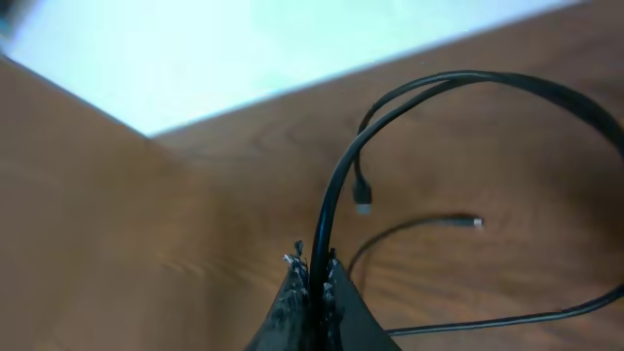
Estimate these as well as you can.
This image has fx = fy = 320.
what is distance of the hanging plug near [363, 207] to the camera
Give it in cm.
About 37.9 cm from the camera.
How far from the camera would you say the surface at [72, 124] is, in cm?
78.2 cm, roughly.
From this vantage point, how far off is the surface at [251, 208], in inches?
Depth: 19.7 in.
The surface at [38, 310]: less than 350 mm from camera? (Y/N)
N
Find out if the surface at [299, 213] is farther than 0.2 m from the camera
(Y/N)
Y
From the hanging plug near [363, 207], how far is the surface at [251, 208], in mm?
Roughly 199 mm.
